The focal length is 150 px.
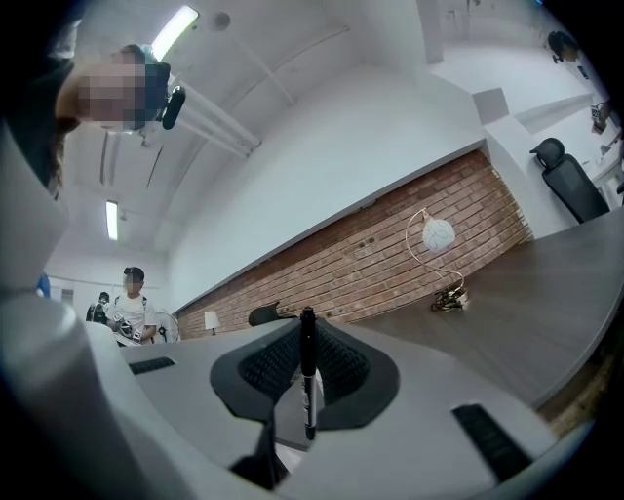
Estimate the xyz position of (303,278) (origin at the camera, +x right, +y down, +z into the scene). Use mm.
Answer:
(-65, 244, 1114)

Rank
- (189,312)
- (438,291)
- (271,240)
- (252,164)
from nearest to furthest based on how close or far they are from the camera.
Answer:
(438,291), (271,240), (252,164), (189,312)

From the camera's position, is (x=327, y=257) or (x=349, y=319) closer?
(x=349, y=319)

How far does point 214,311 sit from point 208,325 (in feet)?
1.925

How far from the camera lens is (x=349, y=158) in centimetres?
93.4

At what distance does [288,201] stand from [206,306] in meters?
1.998

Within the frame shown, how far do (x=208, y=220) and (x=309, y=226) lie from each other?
173.8 cm

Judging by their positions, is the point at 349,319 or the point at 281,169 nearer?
the point at 349,319

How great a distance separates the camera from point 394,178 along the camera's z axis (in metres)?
0.768

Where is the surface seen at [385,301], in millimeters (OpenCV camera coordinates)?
(446, 329, 810)

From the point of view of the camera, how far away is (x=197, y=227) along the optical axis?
80.78 inches

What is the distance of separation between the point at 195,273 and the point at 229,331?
105.0 centimetres

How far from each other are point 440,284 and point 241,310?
5.694 feet

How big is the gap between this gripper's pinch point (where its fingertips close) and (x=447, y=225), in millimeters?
654

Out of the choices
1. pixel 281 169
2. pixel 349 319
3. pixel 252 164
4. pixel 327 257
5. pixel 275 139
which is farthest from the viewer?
pixel 252 164

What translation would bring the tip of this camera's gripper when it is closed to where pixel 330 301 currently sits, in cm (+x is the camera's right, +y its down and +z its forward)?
(13.1, 32.3, 87.6)

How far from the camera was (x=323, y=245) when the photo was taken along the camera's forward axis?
108.1 cm

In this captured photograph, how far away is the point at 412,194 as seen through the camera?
0.820 m

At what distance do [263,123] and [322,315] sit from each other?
7.776 feet

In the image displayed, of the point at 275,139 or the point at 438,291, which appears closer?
the point at 438,291

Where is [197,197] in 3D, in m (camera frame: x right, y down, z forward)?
(-2.116, -0.912, 2.234)

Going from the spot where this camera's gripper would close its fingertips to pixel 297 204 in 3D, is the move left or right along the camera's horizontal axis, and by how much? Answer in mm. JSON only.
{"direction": "left", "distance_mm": 102}

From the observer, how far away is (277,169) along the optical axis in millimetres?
1291

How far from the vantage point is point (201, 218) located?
202.0 centimetres

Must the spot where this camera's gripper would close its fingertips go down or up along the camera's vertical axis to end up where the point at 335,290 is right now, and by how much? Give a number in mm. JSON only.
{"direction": "down", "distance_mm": 244}

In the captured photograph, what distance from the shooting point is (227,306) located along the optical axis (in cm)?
155.6

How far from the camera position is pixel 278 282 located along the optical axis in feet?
4.035
